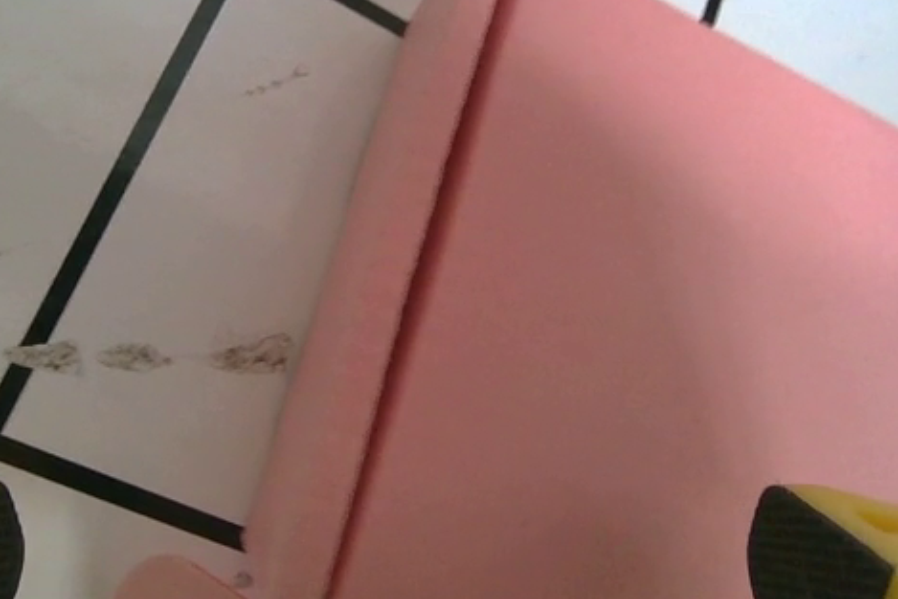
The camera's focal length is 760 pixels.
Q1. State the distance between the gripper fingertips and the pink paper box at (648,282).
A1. approximately 5.5cm

